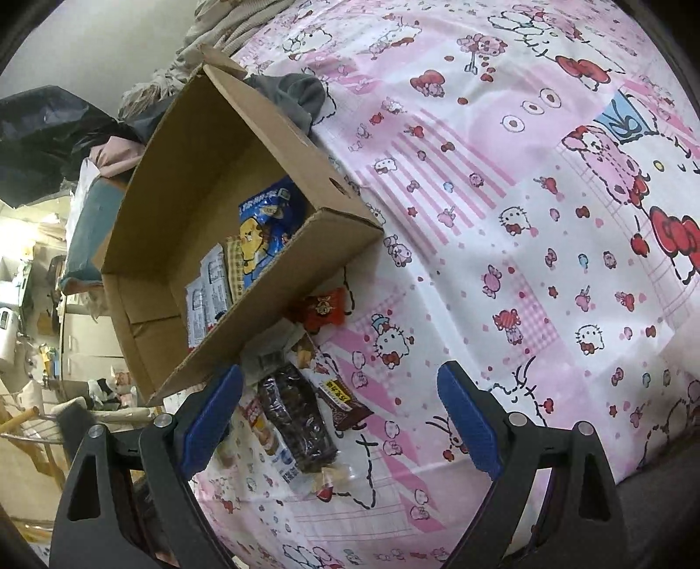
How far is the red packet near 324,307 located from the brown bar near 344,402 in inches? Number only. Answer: 2.9
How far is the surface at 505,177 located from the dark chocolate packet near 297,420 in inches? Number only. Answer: 9.0
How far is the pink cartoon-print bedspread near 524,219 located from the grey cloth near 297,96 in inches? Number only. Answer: 9.9
